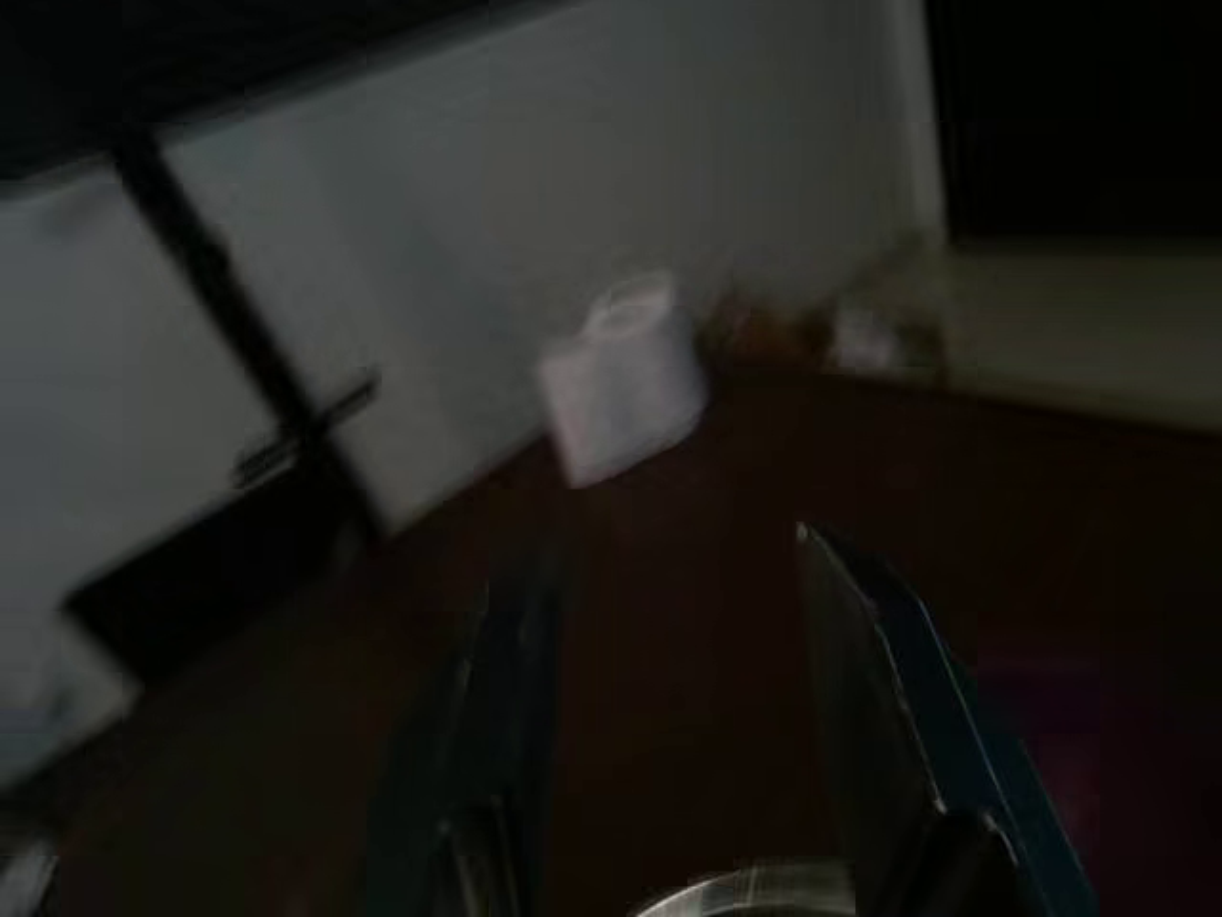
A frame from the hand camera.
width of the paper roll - 0.12 meters.
